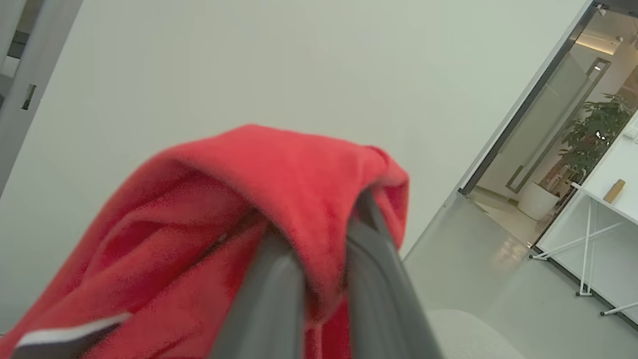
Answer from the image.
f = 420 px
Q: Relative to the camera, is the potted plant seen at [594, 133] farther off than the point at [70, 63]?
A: Yes
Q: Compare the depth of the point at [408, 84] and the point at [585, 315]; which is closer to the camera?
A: point at [408, 84]
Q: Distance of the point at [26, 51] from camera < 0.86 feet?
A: No
